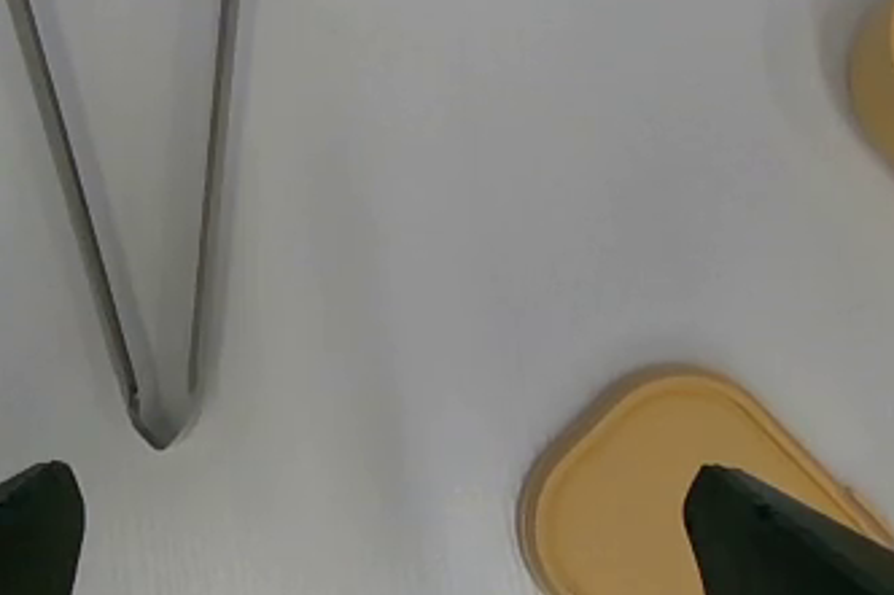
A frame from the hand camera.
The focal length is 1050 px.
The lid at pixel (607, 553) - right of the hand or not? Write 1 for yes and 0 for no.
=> 1
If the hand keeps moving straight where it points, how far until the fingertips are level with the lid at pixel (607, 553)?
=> 4.1 in
